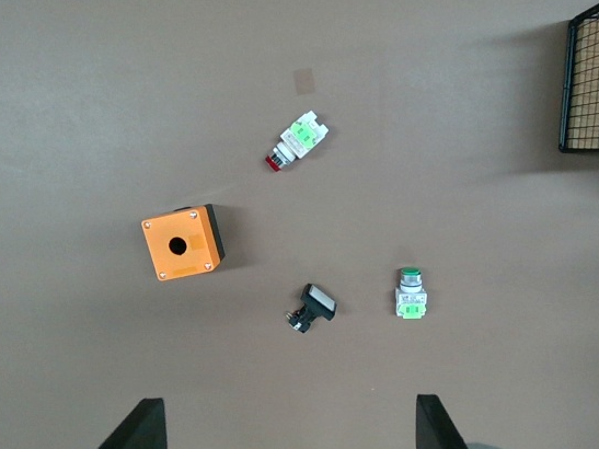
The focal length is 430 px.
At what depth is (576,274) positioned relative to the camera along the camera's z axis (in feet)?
1.83

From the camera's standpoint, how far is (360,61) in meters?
0.53

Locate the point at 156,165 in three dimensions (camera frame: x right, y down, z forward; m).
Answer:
(-0.187, -0.076, 0.568)

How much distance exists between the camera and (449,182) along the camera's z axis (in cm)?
54.9

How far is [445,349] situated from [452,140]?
0.29 metres

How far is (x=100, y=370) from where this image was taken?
2.046ft

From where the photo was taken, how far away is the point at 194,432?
0.63m

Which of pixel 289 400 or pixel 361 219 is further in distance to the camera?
pixel 289 400

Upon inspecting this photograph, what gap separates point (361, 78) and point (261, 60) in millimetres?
127

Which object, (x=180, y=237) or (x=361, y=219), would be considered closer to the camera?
(x=180, y=237)

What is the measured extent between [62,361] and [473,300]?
598 mm

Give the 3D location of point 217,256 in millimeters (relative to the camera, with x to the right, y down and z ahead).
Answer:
(-103, 41, 542)

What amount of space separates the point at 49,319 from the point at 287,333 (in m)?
0.34

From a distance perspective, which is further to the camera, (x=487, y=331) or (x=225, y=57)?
(x=487, y=331)

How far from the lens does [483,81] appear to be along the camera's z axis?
0.53 metres

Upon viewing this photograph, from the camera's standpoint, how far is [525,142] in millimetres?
534

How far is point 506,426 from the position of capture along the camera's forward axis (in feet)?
1.98

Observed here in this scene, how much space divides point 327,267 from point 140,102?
0.32 metres

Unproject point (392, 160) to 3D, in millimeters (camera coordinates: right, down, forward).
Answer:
(121, -83, 548)

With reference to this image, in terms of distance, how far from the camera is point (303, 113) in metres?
0.55

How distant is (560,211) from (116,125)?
0.59m
